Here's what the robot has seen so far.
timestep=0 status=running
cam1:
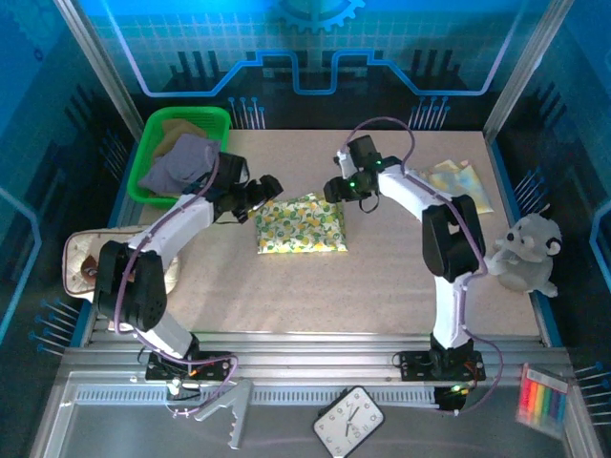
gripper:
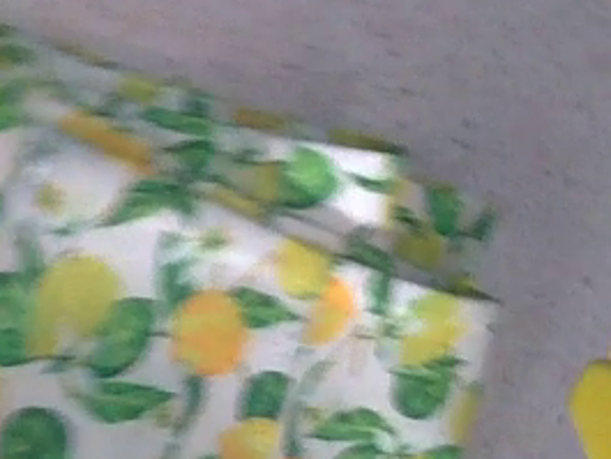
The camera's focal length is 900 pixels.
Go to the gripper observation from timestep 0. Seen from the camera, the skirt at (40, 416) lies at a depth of 19.3 cm.
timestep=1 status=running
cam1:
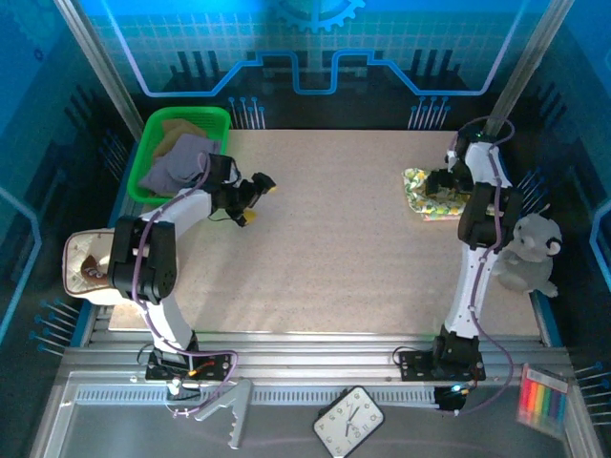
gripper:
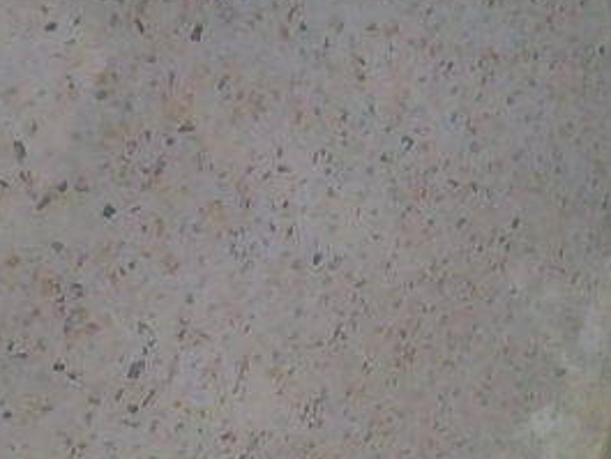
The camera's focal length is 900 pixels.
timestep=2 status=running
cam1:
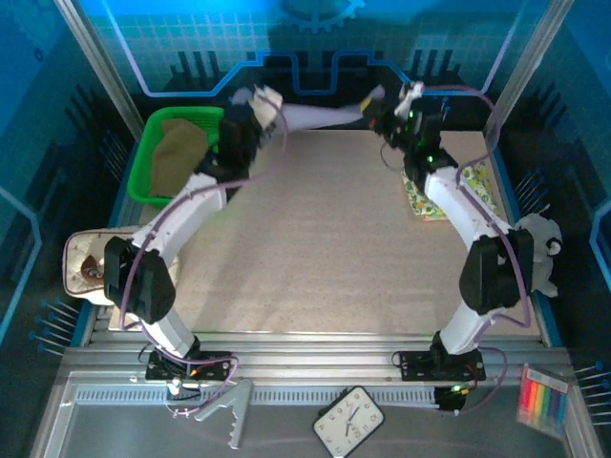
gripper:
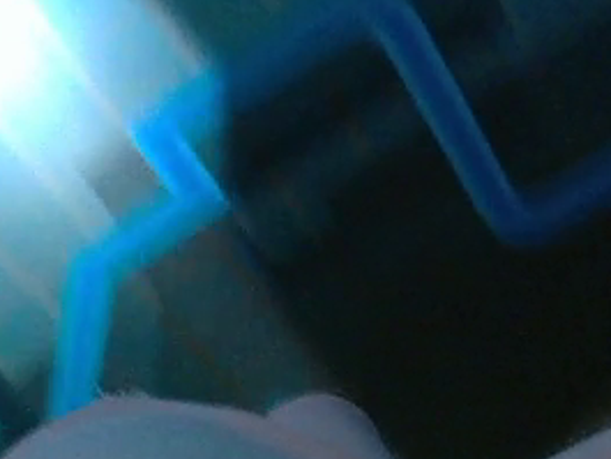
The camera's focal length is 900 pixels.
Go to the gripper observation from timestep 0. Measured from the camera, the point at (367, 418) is 26.2 cm away.
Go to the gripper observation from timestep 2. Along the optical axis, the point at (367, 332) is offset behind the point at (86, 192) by 6.4 cm.
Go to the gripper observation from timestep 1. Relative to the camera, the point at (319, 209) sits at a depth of 23.3 cm.
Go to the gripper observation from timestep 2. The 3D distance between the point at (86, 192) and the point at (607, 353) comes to 27.1 cm.
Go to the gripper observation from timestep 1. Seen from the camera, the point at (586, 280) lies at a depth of 39.4 cm.
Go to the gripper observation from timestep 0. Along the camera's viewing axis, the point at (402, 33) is 31.2 cm out.
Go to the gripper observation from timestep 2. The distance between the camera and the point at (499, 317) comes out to 44.2 cm.
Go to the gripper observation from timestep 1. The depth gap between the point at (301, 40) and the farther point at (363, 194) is 3.7 cm.
